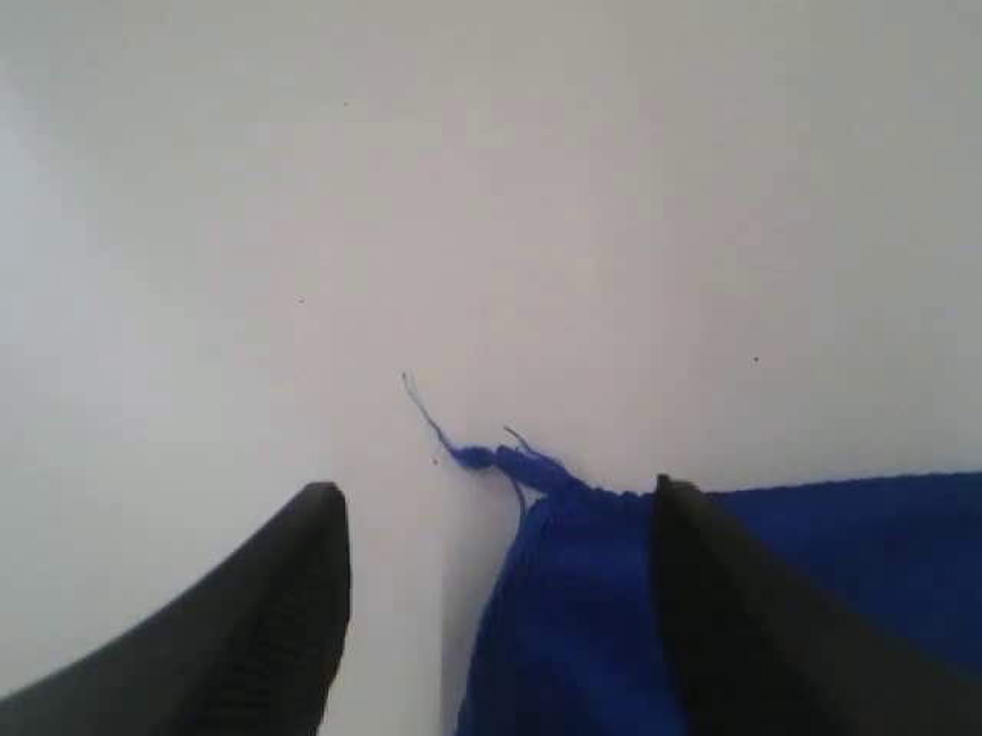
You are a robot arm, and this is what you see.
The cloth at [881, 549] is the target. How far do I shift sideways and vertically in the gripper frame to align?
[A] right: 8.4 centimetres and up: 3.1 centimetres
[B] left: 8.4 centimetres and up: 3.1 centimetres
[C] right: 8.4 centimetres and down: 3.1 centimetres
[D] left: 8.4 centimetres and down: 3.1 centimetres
C
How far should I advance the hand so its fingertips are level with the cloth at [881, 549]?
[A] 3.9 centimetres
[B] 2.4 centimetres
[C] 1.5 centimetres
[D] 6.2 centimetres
A
